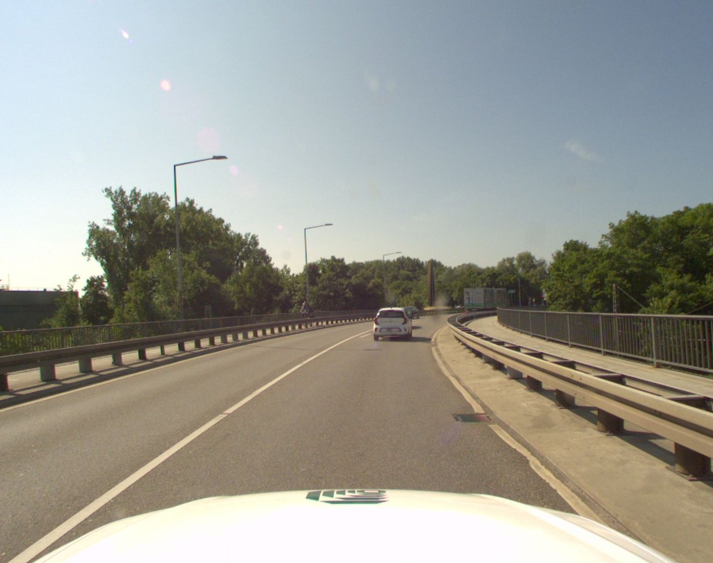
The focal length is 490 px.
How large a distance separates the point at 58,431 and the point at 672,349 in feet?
32.2

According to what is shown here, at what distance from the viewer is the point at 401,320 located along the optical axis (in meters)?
21.4

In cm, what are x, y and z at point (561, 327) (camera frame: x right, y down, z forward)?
(612, 137, 1493)

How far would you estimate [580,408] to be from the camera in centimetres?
628

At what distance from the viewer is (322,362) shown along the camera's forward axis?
13.1m

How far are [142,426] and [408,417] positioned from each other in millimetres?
3490

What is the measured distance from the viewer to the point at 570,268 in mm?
78897

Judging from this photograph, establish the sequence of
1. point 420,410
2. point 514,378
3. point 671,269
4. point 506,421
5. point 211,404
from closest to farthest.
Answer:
point 506,421
point 420,410
point 211,404
point 514,378
point 671,269

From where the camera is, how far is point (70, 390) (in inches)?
356

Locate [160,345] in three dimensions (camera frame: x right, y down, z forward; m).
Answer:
(-6.28, 2.02, 15.26)

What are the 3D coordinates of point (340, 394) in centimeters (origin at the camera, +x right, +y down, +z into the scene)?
(-32, 197, 851)

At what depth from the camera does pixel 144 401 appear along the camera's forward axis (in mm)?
7884

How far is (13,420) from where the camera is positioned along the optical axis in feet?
21.6

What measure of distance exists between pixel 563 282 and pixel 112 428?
7754 centimetres

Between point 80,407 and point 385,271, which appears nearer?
point 80,407

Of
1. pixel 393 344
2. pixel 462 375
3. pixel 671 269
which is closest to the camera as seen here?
pixel 462 375

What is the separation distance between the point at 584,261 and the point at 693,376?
248ft

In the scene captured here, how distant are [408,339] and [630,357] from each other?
11.4 metres

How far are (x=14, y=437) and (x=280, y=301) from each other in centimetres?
6886

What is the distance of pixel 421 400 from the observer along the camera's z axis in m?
7.86

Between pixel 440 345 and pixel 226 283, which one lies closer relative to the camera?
pixel 440 345

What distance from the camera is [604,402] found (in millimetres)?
4678

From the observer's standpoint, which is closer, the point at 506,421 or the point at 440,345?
the point at 506,421
